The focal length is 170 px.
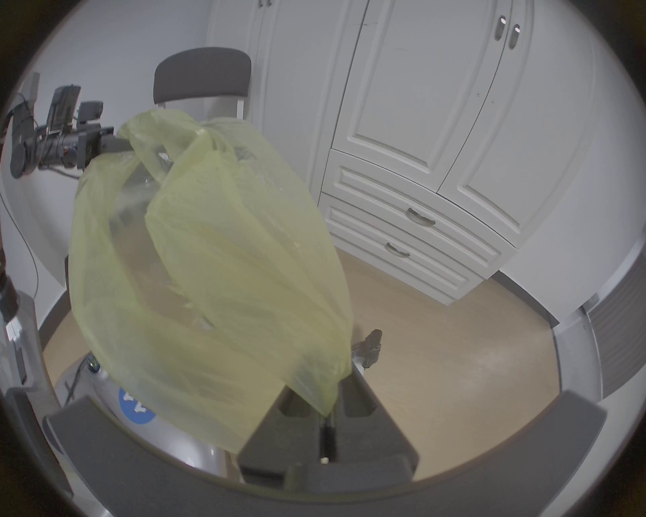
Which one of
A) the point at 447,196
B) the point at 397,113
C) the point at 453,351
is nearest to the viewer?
the point at 397,113

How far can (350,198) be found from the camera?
0.667 m

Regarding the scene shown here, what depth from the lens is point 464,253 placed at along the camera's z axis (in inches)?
22.08

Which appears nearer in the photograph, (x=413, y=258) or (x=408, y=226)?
(x=408, y=226)

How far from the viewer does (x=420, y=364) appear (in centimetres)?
56.2

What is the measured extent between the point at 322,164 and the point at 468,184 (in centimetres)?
52.0

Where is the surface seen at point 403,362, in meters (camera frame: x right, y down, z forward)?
(0.300, 0.387, 0.559)

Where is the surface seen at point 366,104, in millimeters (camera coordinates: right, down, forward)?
(134, -477, 425)

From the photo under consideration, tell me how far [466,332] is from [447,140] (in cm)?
86.2

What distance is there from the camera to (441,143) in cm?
40.1

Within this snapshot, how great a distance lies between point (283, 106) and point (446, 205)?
69.7cm

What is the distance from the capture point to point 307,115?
519mm

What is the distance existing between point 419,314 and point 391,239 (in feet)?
1.203

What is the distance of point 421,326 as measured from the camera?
2.209ft

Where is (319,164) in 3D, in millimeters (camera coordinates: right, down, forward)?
(-12, -368, 629)

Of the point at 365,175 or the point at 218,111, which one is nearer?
the point at 365,175

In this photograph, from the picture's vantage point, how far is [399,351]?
586 millimetres

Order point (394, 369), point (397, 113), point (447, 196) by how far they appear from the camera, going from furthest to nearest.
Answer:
1. point (394, 369)
2. point (447, 196)
3. point (397, 113)

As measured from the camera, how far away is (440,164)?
1.441 feet

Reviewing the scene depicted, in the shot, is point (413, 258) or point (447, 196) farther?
point (413, 258)

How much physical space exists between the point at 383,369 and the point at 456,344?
0.421 meters

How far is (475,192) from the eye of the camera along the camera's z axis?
1.406 feet

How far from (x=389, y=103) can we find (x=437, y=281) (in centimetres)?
71.8
